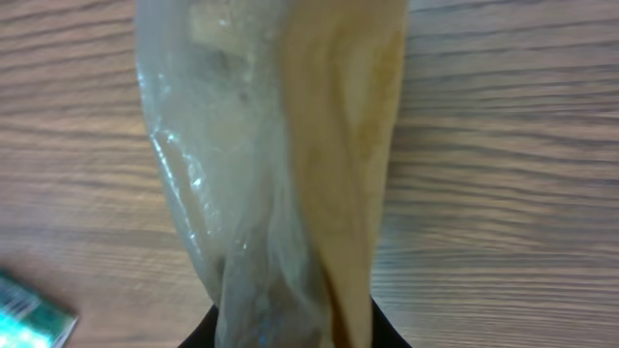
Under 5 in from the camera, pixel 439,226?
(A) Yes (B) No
B
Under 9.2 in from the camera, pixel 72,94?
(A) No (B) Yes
B
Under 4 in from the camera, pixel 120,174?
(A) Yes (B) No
B
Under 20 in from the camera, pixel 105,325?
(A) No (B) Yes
B
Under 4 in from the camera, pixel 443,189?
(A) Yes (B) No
B
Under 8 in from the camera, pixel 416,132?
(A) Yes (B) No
A
